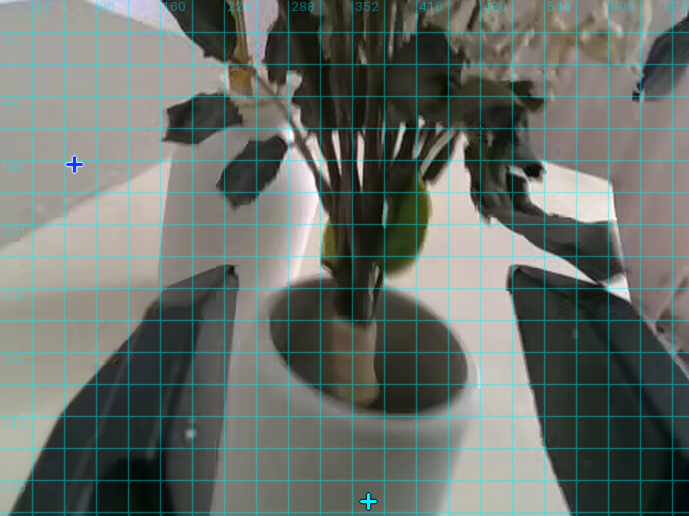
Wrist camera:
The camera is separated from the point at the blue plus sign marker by 0.45 m.
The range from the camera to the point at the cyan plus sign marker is 0.14 m.
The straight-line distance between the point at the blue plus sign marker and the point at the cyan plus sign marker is 0.40 m.
